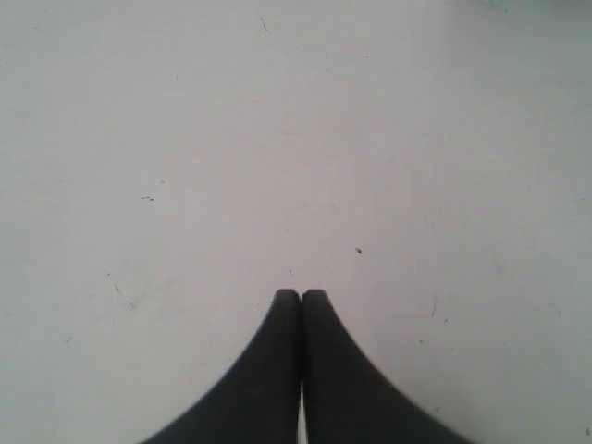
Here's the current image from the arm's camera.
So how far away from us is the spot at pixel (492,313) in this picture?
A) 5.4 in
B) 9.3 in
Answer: B
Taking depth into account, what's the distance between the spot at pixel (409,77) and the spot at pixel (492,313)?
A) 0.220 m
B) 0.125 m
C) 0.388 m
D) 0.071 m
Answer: A
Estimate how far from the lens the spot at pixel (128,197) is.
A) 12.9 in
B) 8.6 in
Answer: A
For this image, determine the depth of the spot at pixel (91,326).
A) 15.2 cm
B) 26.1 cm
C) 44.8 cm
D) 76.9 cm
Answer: B
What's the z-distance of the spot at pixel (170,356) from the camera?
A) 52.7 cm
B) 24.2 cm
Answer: B
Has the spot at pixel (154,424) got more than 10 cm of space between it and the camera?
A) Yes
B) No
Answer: A
